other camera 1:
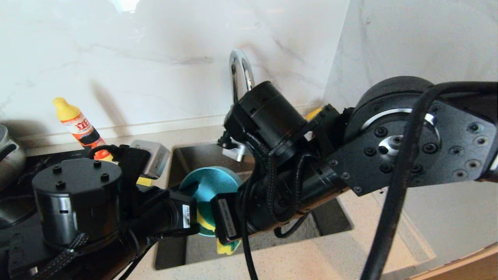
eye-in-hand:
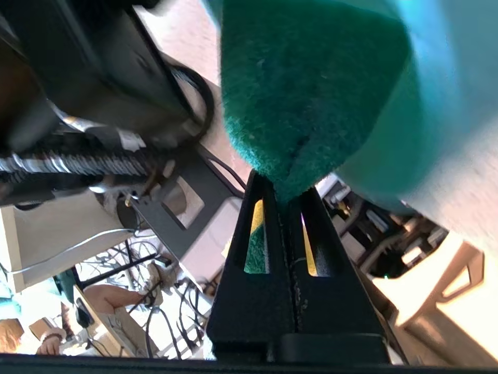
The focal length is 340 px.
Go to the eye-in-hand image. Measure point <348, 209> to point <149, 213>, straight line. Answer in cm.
roughly 71.0 cm
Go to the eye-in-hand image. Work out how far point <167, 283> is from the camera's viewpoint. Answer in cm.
roughly 237.9 cm
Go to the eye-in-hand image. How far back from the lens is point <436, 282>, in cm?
roughly 96.5 cm
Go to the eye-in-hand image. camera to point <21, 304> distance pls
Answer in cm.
roughly 329.1 cm
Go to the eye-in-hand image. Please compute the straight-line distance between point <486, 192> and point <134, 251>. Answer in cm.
roughly 231.1 cm
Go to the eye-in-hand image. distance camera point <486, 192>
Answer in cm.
roughly 25.8 cm
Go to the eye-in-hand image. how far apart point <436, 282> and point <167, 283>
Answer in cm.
roughly 185.4 cm
